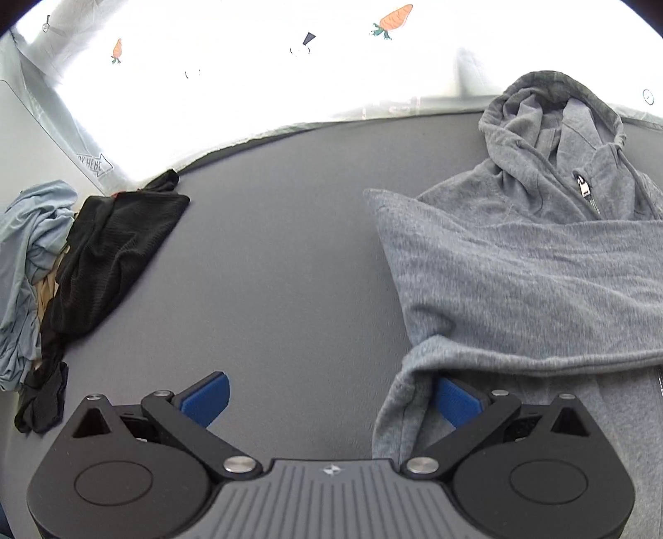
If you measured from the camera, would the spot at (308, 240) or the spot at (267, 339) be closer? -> The nearer one is the spot at (267, 339).
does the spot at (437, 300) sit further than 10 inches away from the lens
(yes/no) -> no
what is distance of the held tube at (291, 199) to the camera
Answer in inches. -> I can't spot any held tube.
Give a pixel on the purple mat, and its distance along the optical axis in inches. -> I'd need a view that shows the purple mat, and this one doesn't.
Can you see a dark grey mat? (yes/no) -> yes
